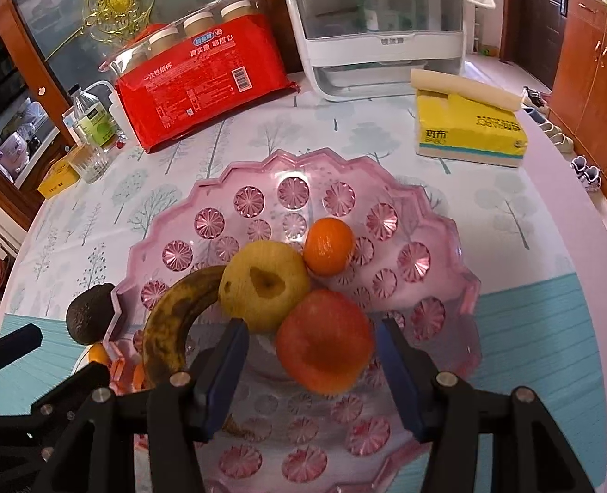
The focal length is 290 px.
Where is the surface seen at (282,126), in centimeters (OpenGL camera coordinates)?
(-3.2, 17.8, -39.4)

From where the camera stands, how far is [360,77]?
0.366 meters

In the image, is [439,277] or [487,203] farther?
[487,203]

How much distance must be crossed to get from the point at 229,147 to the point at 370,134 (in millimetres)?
205

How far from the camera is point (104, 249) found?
0.346 metres

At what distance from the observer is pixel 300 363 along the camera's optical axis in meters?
0.159

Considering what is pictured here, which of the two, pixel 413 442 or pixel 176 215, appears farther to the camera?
pixel 176 215

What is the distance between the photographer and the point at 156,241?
23.5cm

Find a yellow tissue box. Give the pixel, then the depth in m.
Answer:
[469,131], 0.250 m

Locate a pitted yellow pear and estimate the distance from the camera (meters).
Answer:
(265, 288), 0.196 meters

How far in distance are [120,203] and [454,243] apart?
469mm

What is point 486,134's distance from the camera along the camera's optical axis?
244 mm

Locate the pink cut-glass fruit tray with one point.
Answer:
(427, 256)

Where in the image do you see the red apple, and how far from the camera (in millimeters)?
[325, 341], 156 millimeters

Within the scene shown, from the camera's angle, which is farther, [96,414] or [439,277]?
[439,277]

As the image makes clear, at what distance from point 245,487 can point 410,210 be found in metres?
0.216

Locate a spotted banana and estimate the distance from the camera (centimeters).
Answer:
[173,325], 19.3 centimeters

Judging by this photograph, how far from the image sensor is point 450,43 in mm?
284

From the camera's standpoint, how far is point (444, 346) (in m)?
0.145

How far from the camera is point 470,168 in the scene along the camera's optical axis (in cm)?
27.8

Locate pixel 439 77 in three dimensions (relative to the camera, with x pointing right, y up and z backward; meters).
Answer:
(0.152, 0.192, -0.250)

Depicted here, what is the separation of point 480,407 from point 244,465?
14.6cm

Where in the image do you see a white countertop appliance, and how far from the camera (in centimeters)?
[381,43], 29.5 centimeters
